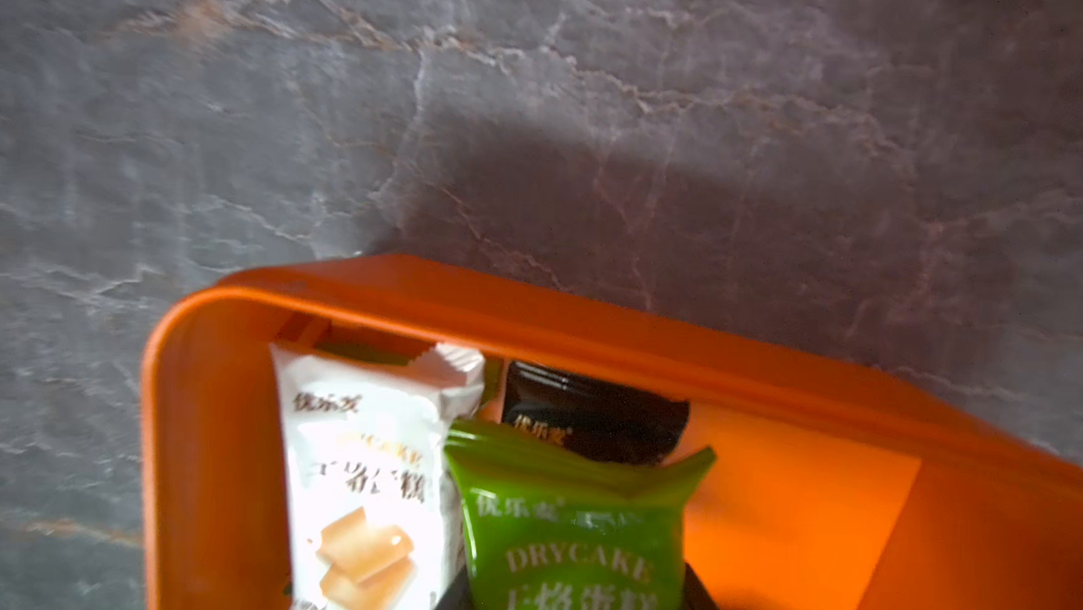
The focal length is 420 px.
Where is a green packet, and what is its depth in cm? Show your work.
Pixel: (571, 522)
Endpoints: (468, 575), (681, 600)
Apparent size = sqrt((681 - 468)^2 + (600 - 575)^2) = 214 px
Real size: about 4.1 cm
Distance from the camera = focal length * real size / apparent size = 420 * 4.1 / 214 = 8.0 cm
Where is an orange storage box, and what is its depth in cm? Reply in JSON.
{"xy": [938, 585], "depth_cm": 11.4}
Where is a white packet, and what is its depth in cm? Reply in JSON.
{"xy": [366, 417], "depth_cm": 10.5}
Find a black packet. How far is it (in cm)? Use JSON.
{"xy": [617, 423], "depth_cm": 12.4}
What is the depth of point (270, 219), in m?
0.13
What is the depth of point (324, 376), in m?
0.10
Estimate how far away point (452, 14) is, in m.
0.11
